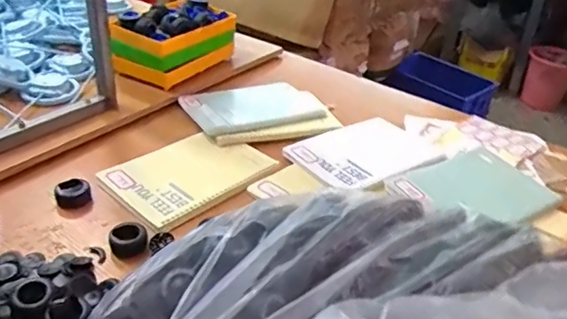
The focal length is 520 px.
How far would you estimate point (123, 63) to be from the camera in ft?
3.26

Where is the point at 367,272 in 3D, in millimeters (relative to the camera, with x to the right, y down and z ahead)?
(87, 117, 542)

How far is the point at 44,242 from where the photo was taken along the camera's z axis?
680mm

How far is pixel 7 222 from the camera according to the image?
2.323 feet

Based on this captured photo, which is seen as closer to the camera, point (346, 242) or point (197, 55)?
point (346, 242)

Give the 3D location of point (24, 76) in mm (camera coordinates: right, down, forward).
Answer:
(-515, -166, 1037)

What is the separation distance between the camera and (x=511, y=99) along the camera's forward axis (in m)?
2.68

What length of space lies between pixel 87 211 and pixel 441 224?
482 millimetres

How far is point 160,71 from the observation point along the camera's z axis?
1.01 metres

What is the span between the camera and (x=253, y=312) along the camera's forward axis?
0.50 metres

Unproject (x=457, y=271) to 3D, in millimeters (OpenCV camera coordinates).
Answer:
(187, 120, 560)

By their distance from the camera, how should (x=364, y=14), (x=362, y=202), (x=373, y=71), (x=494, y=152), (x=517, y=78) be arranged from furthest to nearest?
(x=517, y=78) > (x=373, y=71) > (x=364, y=14) > (x=494, y=152) > (x=362, y=202)

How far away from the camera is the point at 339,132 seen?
91.7cm

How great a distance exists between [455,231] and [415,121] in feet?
1.39

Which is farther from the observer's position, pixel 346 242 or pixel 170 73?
pixel 170 73

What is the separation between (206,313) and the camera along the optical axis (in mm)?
475

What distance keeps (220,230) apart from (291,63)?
0.73m

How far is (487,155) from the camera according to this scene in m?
0.88

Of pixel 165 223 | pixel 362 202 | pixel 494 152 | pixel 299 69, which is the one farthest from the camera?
pixel 299 69

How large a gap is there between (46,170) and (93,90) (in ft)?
0.71

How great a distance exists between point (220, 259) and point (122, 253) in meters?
0.19

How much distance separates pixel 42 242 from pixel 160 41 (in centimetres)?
46.4
